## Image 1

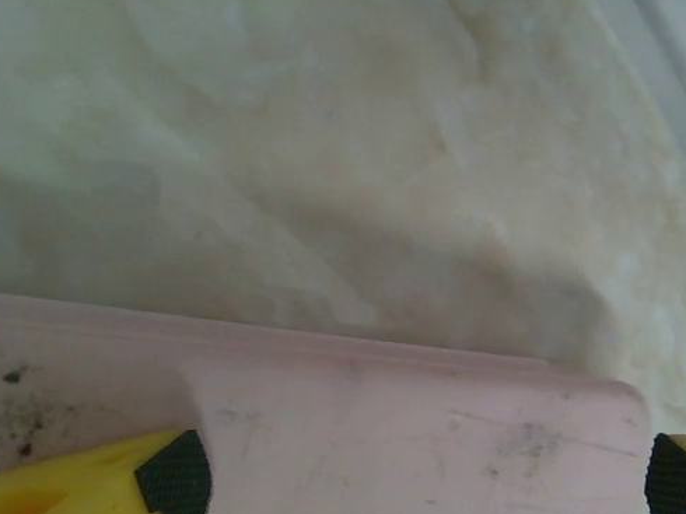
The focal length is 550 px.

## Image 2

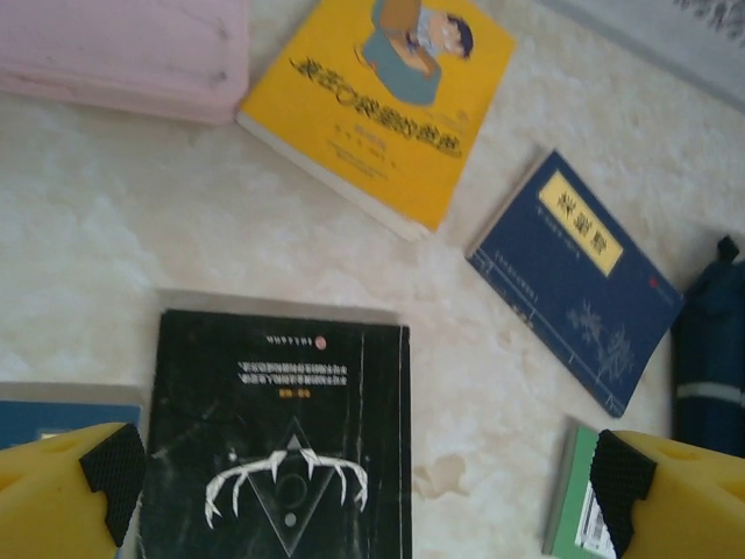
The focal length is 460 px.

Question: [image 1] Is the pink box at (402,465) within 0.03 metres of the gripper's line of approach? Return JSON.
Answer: {"value": true}

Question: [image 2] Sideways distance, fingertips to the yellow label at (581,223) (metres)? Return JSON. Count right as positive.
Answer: {"right_m": 0.176}

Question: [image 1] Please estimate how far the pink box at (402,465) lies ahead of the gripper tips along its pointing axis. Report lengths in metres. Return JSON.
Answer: {"value_m": 0.016}

